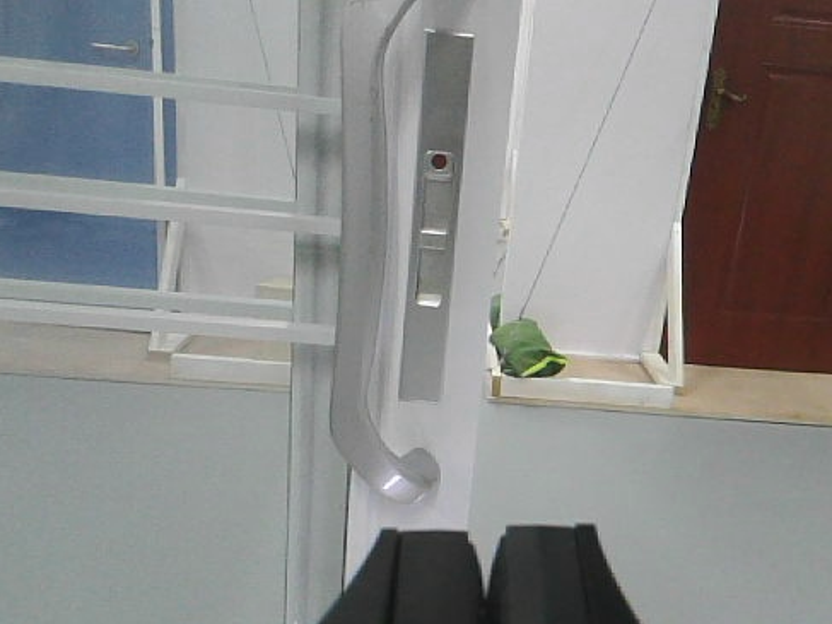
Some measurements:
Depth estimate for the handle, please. Roughly 18.7 inches
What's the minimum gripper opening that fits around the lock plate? Roughly 1.0 inches
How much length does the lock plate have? Roughly 8.5 inches
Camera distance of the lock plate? Roughly 19.6 inches
